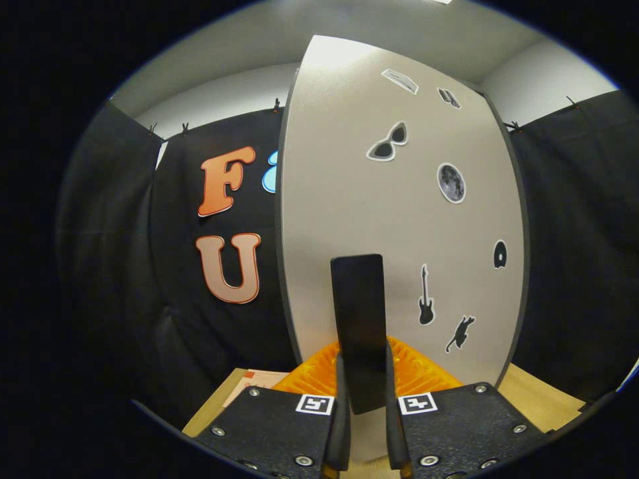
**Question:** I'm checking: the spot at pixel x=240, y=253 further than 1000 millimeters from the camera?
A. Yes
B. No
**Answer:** B.

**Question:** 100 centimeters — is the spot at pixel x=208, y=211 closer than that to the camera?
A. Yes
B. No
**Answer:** A.

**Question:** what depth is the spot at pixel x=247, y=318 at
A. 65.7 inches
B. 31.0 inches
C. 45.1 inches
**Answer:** B.

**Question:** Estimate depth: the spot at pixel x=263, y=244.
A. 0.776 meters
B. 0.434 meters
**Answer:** A.

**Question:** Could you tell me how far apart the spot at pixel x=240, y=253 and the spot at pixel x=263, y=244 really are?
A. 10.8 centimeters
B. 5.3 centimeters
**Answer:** A.

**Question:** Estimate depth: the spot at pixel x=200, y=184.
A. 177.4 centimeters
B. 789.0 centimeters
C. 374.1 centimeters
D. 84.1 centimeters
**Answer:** D.

